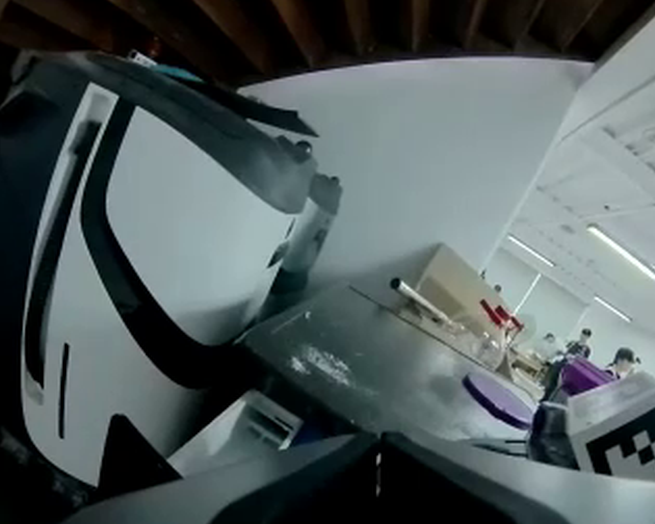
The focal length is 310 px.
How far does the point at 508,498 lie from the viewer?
55 mm

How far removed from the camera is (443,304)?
148.1 cm

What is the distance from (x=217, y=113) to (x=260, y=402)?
445 millimetres

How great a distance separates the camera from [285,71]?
1.660m

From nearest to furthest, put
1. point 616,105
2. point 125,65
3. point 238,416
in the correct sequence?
point 238,416 < point 125,65 < point 616,105

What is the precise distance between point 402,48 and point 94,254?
5.598ft

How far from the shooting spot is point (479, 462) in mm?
74

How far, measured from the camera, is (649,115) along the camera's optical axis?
133.0cm

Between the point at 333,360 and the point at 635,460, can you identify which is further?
the point at 333,360

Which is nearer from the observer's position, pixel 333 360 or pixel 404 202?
pixel 333 360

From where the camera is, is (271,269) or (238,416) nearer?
(238,416)

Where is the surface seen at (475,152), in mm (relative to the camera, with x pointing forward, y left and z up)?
(1524, -772, 597)

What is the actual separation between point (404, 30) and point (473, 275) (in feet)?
4.293

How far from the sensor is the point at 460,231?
1.602 m

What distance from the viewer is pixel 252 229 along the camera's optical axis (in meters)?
0.549

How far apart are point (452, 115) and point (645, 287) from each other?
460.1cm

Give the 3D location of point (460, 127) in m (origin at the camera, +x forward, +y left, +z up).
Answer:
(1.519, -0.689, 0.728)

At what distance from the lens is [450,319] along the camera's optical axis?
1.089m

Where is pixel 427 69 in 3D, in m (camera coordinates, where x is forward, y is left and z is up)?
(1.508, -0.509, 1.050)

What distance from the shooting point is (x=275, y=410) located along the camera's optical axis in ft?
1.041

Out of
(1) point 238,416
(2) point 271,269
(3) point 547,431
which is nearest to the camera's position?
(3) point 547,431

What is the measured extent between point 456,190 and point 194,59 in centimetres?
153.2

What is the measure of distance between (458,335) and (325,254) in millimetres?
923
